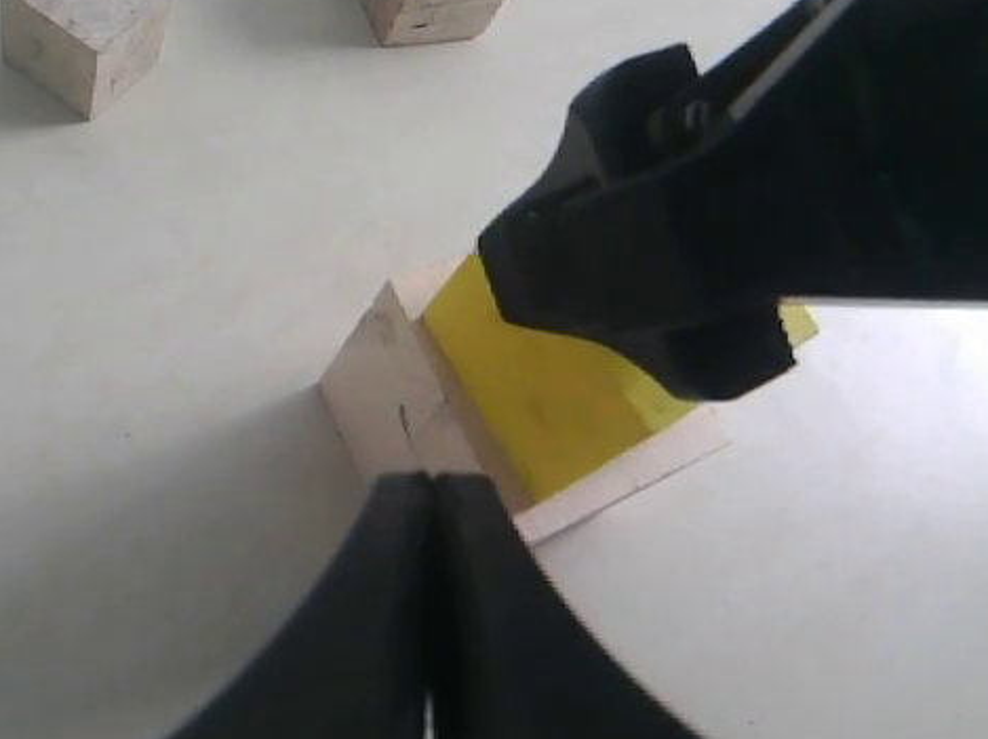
How far do I shift left or right to line up with the small greyish-beige cube at (81, 11)?
Answer:
left by 116 millimetres
how far forward along the gripper's pointing direction is the small greyish-beige cube at (81, 11) relative to the finger tips
Answer:
around 250 millimetres
My hand camera: how far up or down to the small greyish-beige cube at (81, 11) from my aim?
Answer:
up by 33 millimetres
